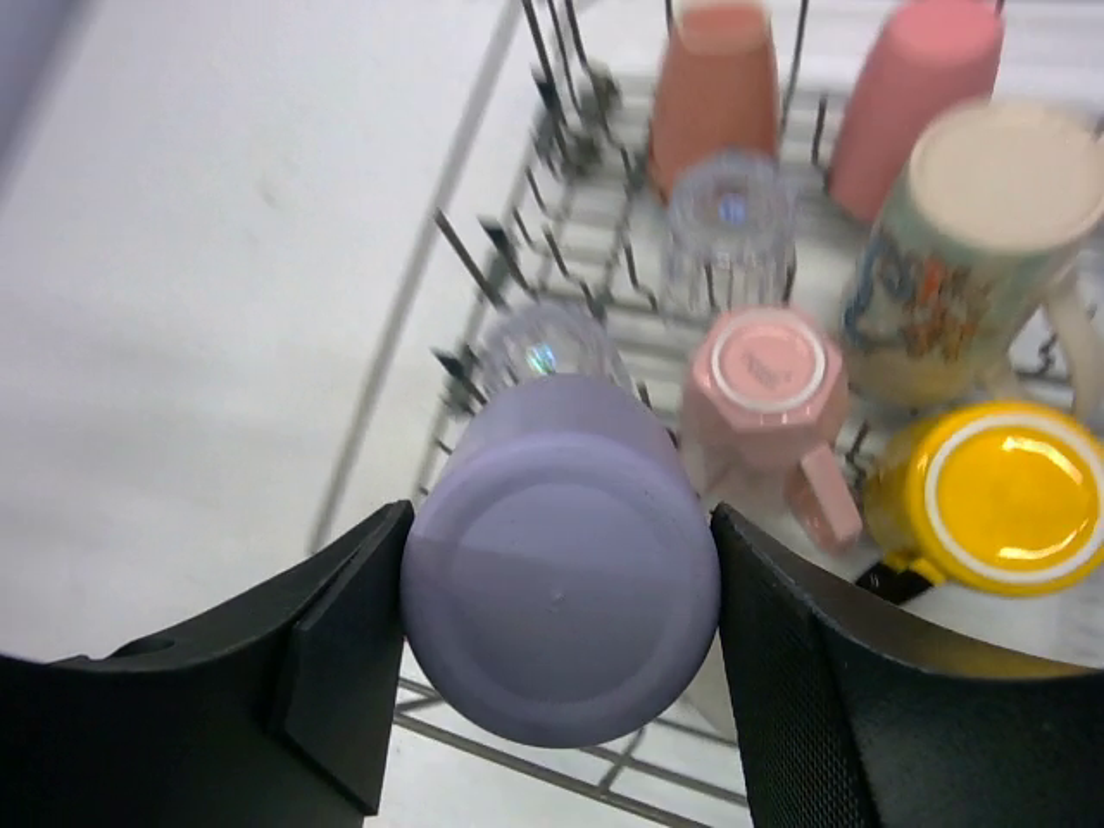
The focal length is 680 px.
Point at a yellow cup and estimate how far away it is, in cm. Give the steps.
Location: (984, 499)
Opposite edges: (980, 404), (980, 589)
Apparent size = 589 − 404 = 185 px
Physical size ≈ 7.7 cm
Depth = focal length × physical size ÷ apparent size = 680 × 7.7 ÷ 185 = 28.3 cm
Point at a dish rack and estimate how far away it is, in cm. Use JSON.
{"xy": [577, 237], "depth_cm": 50.1}
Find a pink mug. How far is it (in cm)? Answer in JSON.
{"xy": [765, 392], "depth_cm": 28.6}
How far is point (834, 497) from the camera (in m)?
0.31
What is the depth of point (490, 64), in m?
0.56
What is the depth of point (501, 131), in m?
0.54
